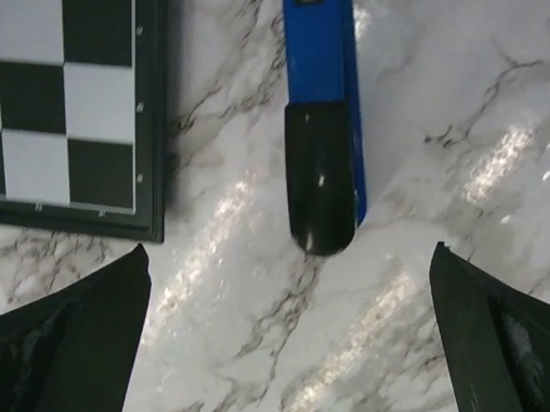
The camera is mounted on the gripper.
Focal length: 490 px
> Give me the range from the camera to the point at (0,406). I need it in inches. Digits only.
3.2
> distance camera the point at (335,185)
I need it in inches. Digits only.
7.7
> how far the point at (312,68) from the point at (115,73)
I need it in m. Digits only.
0.102
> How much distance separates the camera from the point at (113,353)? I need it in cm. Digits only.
12.5
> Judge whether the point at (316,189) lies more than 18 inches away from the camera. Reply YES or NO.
NO
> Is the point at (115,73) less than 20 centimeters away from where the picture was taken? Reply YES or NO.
NO
